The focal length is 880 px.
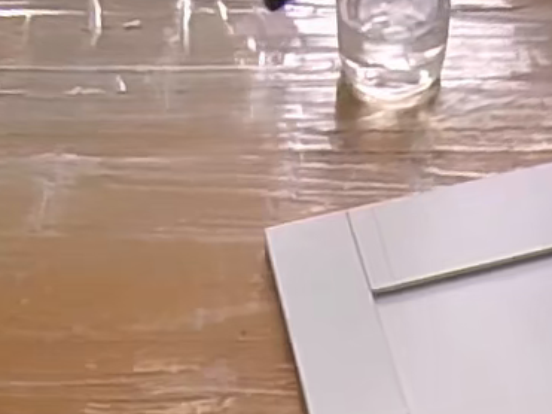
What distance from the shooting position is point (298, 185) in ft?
1.414

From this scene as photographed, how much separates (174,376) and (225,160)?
0.112 metres

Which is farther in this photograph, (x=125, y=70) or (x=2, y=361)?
(x=125, y=70)

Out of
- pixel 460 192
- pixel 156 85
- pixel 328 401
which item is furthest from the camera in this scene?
pixel 156 85

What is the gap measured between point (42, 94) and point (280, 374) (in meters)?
0.205

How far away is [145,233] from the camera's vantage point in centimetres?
42.1

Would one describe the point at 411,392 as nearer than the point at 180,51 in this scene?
Yes

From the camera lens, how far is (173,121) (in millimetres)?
456

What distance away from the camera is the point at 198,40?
482 mm

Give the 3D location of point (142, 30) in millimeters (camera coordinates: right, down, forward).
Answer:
(-75, -98, 487)

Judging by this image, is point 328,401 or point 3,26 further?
point 3,26

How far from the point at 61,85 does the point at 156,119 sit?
6.0 cm

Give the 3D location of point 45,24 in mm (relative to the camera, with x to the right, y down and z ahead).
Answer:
(-131, -103, 496)

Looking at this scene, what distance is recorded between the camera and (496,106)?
45.1 centimetres

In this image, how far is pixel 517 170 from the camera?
1.389 feet

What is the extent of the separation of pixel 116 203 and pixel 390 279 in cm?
13.9

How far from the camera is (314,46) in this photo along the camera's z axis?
1.573 ft

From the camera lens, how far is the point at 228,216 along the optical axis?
422 millimetres

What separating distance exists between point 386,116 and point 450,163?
4.3cm

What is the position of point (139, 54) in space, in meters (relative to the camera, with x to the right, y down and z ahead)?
(-0.075, -0.084, 0.480)

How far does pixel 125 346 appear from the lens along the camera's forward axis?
0.394 m

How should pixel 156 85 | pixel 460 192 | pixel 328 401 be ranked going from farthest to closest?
pixel 156 85 > pixel 460 192 > pixel 328 401

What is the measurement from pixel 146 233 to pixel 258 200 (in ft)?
0.182
